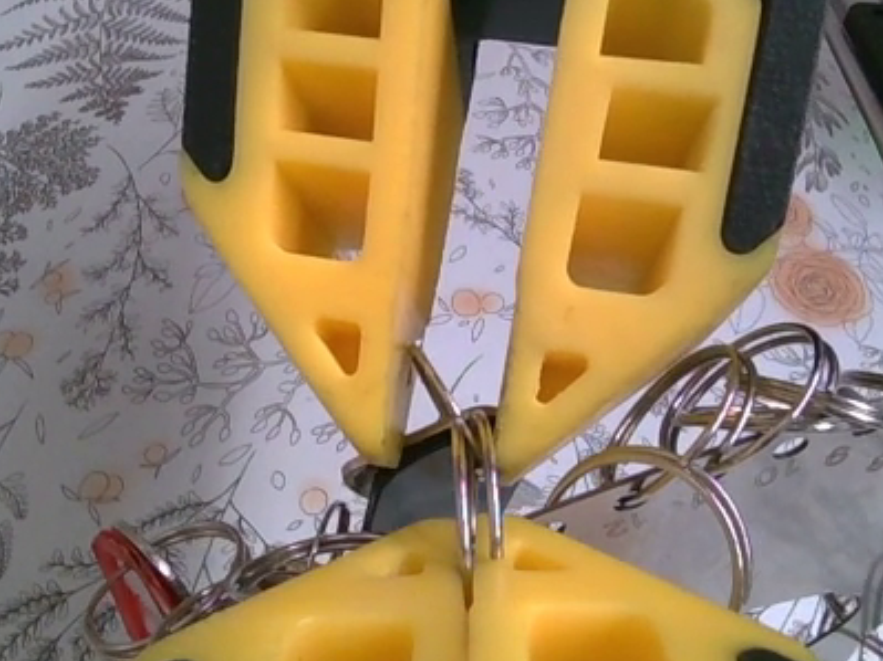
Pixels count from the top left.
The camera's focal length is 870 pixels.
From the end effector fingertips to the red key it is 19.2 centimetres.
